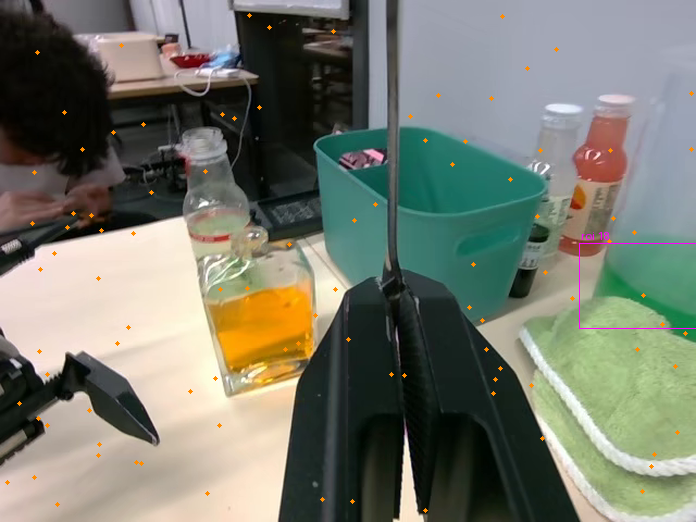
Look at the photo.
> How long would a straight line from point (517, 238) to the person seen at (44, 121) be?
80.5 centimeters
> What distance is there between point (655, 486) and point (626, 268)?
20.7 centimeters
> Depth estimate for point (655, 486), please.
27.6 centimeters
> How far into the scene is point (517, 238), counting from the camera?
41.1 centimeters
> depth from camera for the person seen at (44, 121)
74.7 centimeters
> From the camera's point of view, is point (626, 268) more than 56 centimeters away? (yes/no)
no
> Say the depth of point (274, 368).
38.5 centimeters
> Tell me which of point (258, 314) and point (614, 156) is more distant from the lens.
point (614, 156)
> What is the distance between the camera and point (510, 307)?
48.7 centimeters
